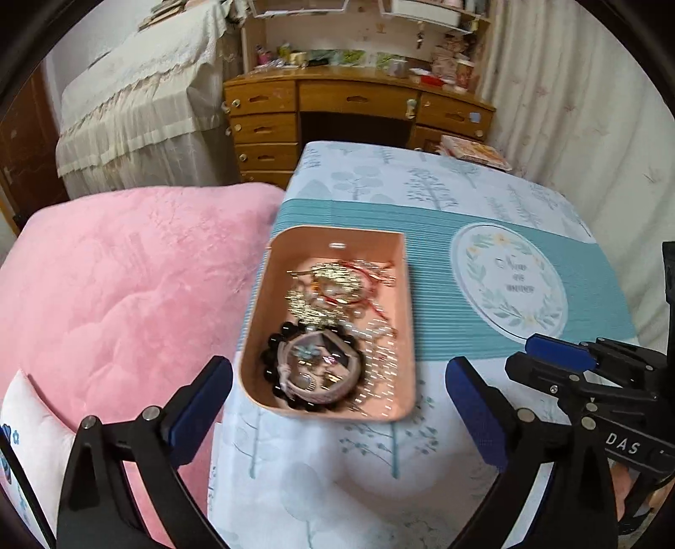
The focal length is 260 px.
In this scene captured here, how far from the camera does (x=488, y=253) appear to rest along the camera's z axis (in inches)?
12.41

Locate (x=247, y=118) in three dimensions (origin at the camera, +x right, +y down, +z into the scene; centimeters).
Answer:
(-40.6, -76.4, 95.3)

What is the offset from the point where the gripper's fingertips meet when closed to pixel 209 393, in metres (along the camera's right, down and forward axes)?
(-0.049, 0.006, -0.045)

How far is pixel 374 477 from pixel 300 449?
66mm

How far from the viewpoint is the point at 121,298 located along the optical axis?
1.320 feet

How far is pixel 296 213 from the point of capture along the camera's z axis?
34.6cm

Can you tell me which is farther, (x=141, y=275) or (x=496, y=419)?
(x=141, y=275)

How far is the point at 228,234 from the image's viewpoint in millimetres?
500

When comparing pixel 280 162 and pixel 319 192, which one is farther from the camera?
pixel 280 162

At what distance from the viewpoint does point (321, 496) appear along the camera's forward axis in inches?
6.23

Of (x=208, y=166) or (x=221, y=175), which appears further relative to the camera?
(x=221, y=175)

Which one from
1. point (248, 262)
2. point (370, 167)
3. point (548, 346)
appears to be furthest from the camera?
point (248, 262)

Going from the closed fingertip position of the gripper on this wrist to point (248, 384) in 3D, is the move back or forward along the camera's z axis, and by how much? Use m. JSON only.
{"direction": "forward", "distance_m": 0.051}

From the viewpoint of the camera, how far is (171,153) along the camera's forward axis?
98.5 centimetres

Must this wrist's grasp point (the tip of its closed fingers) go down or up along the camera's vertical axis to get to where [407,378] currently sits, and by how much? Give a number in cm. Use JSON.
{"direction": "down", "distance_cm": 3.4}

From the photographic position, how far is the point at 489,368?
0.730 feet

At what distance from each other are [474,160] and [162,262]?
3.196 feet

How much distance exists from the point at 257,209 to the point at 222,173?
0.866m

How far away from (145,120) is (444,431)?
1529 mm

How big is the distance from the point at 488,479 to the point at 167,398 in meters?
0.424

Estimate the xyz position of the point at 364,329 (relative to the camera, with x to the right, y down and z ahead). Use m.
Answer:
(0.027, 0.040, 0.243)

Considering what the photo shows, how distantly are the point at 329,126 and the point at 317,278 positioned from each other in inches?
39.52

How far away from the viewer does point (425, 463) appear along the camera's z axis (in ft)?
0.568

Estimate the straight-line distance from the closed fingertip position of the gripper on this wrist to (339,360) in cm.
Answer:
8.8

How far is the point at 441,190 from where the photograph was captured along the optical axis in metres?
0.397

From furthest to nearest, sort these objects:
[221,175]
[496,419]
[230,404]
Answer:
[221,175], [230,404], [496,419]

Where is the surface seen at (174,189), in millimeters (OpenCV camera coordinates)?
(-470, -281, 611)
